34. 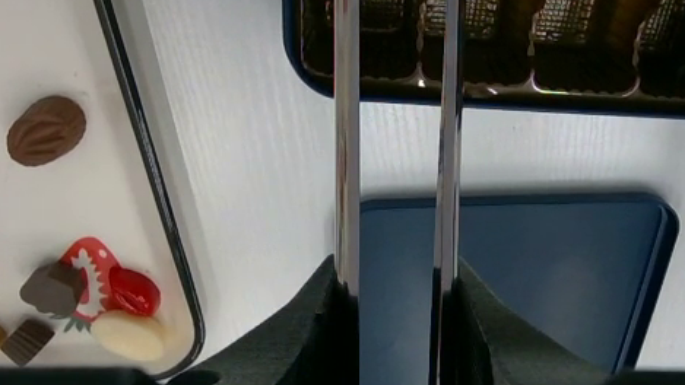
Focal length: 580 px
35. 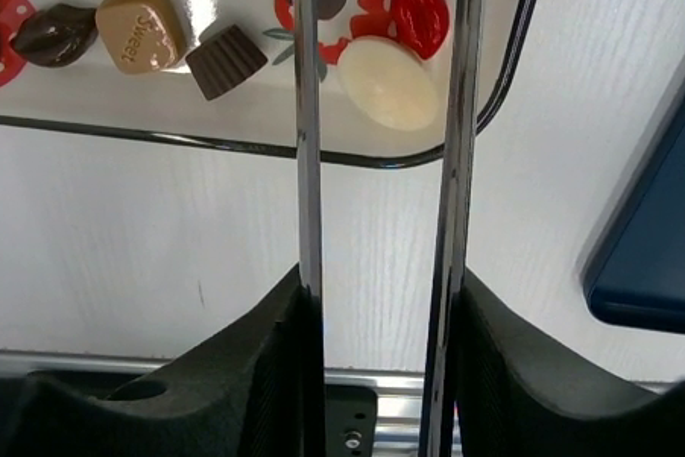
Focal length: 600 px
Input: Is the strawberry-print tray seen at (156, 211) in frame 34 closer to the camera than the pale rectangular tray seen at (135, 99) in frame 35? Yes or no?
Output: no
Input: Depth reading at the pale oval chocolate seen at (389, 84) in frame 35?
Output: 0.205m
